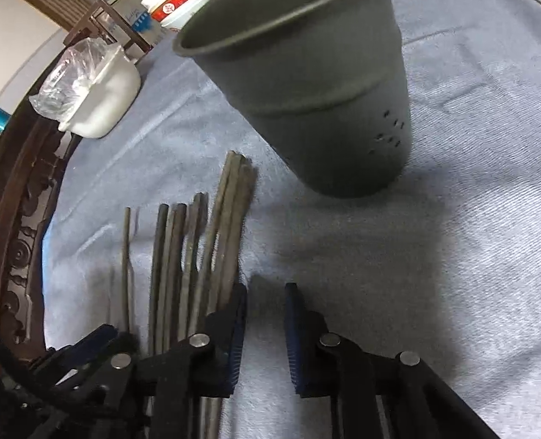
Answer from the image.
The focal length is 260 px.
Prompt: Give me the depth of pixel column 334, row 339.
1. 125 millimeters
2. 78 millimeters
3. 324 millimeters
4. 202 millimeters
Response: 2. 78 millimeters

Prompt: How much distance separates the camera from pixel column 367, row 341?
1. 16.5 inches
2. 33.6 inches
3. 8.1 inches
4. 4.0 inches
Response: 4. 4.0 inches

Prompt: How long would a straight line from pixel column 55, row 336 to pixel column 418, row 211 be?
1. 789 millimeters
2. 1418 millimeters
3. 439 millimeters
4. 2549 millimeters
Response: 3. 439 millimeters

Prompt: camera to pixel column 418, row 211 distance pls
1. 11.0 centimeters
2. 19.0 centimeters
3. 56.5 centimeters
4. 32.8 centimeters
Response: 1. 11.0 centimeters

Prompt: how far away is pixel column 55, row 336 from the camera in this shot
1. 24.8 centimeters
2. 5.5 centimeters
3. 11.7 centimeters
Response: 1. 24.8 centimeters

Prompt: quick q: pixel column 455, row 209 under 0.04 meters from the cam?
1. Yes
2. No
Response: 2. No

